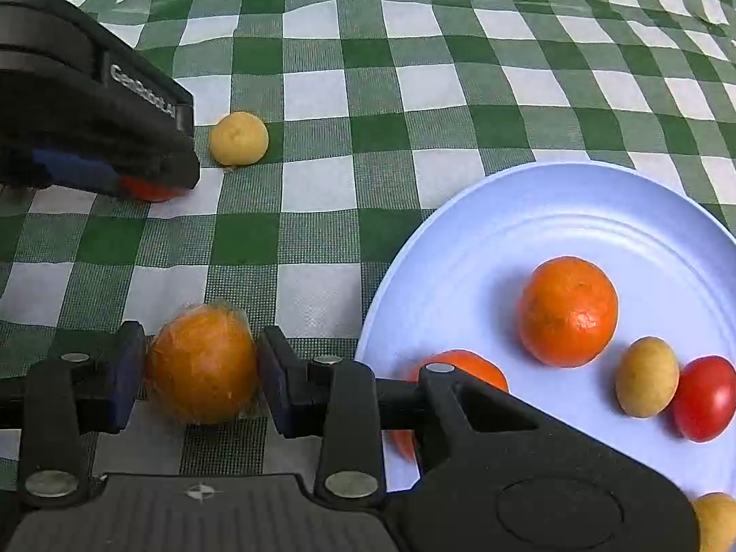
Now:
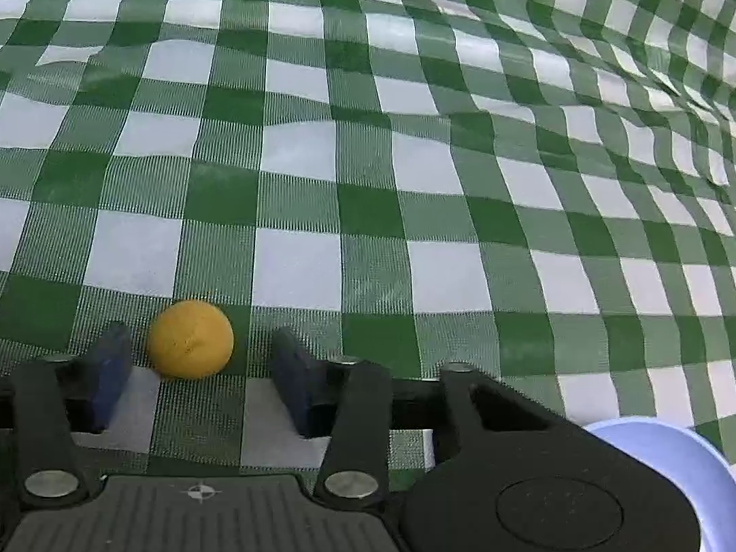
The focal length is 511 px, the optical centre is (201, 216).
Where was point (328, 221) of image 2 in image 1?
[334, 61]
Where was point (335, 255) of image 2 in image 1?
[341, 81]
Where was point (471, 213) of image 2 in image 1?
[448, 46]
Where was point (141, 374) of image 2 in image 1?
[209, 168]
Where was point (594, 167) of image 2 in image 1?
[570, 10]
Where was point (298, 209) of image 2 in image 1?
[312, 57]
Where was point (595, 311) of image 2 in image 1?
[566, 105]
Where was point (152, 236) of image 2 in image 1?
[211, 88]
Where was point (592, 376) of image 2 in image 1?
[566, 149]
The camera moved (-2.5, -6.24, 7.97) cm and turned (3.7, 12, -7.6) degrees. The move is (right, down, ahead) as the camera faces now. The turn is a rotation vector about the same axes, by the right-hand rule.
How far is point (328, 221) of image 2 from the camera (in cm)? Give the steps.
Same point in image 1: (334, 61)
Lens distortion: too large to triangulate
Depth by eye ≈ 19.9 cm
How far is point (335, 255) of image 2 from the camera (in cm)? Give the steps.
Same point in image 1: (341, 81)
Lens distortion: too large to triangulate
Depth by eye ≈ 19.0 cm
